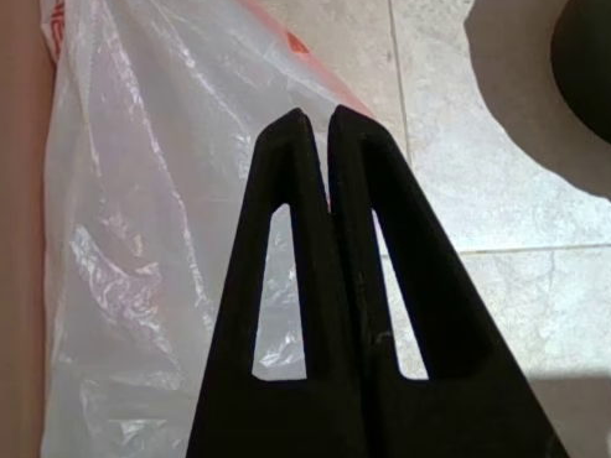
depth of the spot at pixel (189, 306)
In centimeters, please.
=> 51.9 cm
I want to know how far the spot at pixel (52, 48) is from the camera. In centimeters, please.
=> 51.8 cm
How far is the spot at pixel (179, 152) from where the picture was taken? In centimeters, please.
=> 52.3 cm
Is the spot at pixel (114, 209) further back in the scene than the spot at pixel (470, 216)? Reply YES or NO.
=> NO
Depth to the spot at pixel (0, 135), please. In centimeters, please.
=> 43.5 cm
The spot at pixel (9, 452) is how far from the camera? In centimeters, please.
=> 43.6 cm
